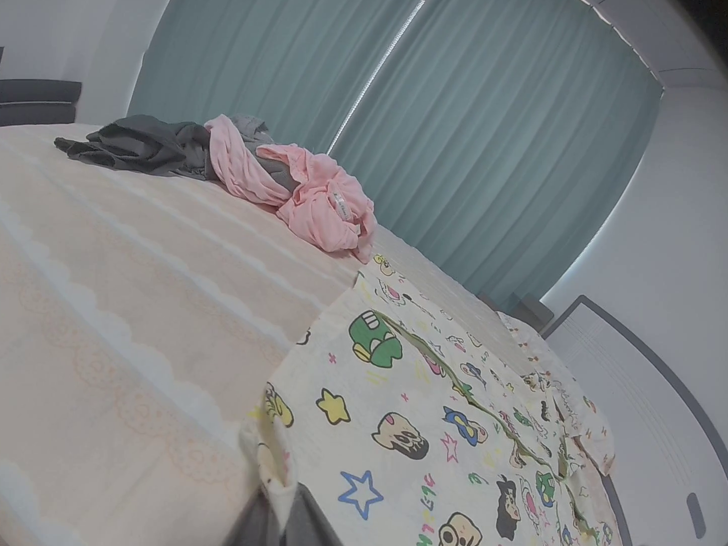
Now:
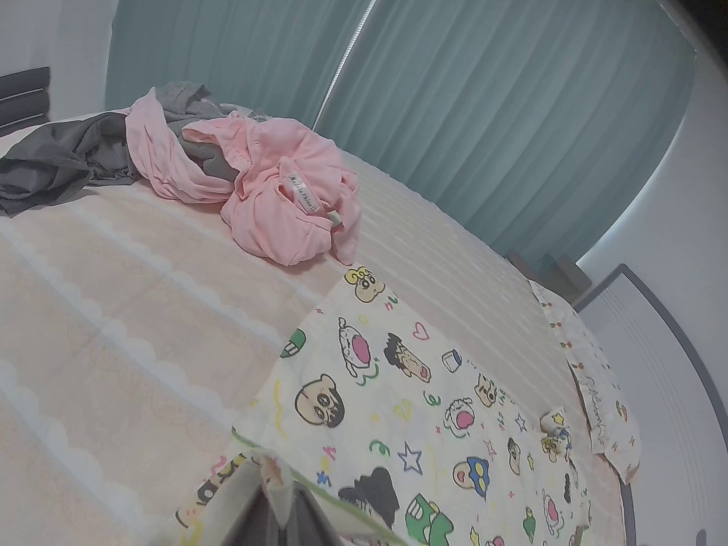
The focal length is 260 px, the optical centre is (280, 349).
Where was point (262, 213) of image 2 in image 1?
[317, 212]
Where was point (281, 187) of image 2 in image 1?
[328, 198]
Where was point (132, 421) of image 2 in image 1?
[264, 294]
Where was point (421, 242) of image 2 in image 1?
[409, 266]
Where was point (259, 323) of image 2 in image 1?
[323, 274]
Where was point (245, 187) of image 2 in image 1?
[301, 196]
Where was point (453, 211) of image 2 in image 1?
[429, 255]
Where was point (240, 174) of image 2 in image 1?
[299, 185]
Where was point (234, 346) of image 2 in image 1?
[314, 279]
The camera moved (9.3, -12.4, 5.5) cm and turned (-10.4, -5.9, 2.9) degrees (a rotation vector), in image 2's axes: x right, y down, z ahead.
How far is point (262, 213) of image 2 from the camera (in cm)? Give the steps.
In image 1: (317, 212)
Lens distortion: too large to triangulate
Estimated depth ≈ 24.4 cm
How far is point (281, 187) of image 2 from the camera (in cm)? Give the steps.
In image 1: (328, 198)
Lens distortion: too large to triangulate
Estimated depth ≈ 25.0 cm
